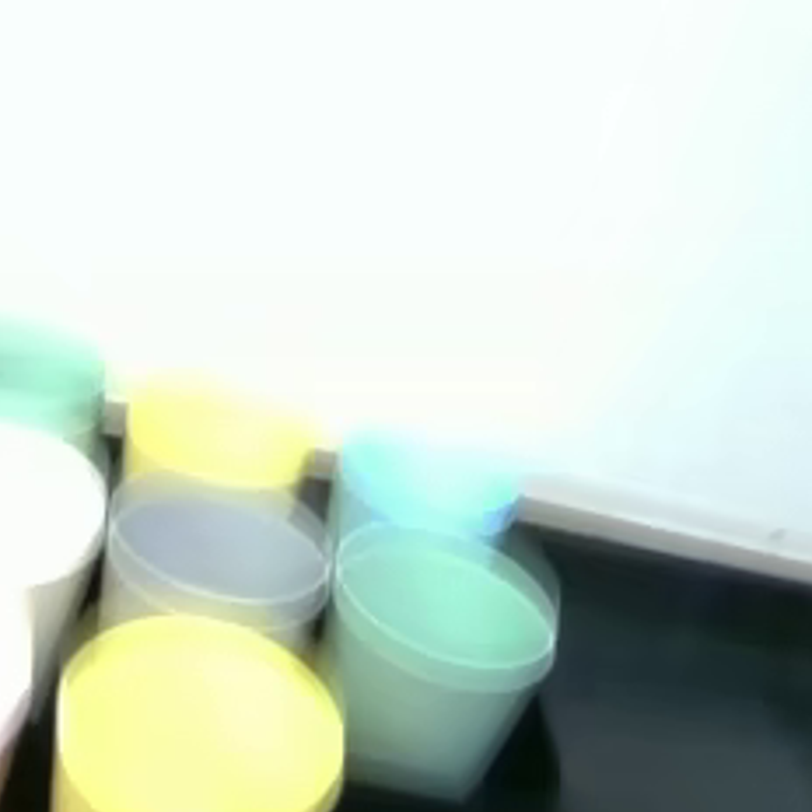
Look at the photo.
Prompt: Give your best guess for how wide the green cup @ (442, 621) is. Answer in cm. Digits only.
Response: 6.7

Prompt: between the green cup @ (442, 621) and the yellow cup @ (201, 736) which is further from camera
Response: green cup

